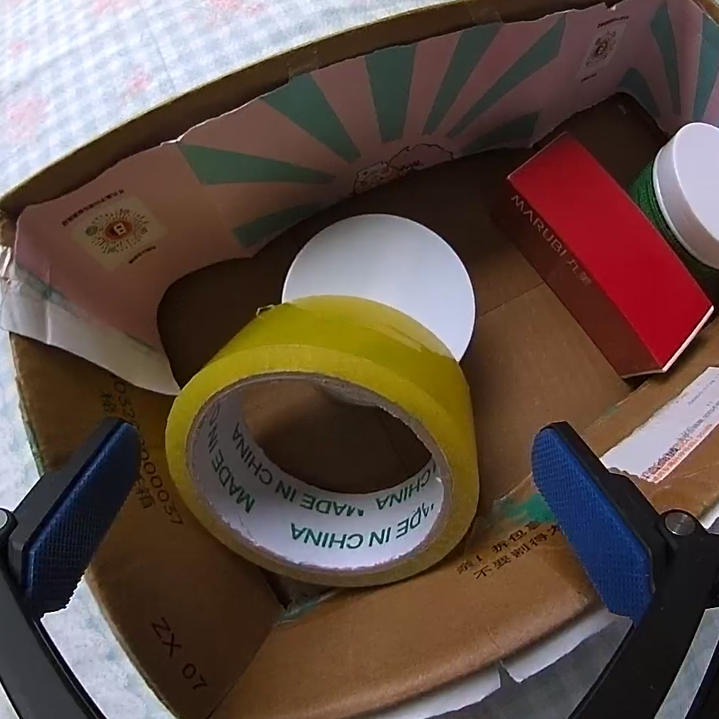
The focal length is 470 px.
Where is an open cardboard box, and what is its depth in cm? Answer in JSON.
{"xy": [414, 659], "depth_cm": 8.7}
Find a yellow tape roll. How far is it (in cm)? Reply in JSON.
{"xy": [330, 425], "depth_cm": 18.8}
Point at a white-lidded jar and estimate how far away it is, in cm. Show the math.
Location: (382, 281)
Endpoints: (303, 246), (475, 303)
Apparent span = sqrt((475 - 303)^2 + (303 - 246)^2) = 181 px
Real span: about 6.5 cm
Distance = focal length * real span / apparent span = 470 * 6.5 / 181 = 16.9 cm
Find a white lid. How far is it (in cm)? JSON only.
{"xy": [703, 192], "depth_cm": 15.1}
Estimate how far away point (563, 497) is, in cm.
8.5
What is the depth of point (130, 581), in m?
0.10
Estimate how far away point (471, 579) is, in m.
0.11
